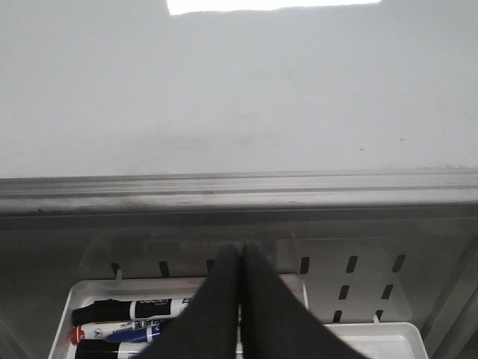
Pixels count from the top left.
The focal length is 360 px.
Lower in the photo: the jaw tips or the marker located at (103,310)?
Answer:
The marker located at (103,310) is lower in the photo.
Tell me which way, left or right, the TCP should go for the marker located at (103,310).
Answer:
Easy: left.
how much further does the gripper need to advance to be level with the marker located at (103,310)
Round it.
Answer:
15 centimetres from the fingertips.
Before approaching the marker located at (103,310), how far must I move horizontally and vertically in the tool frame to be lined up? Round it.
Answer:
It's 11 centimetres left and 14 centimetres down.
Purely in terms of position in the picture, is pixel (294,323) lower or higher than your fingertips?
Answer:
Pixel (294,323) is lower in the picture.
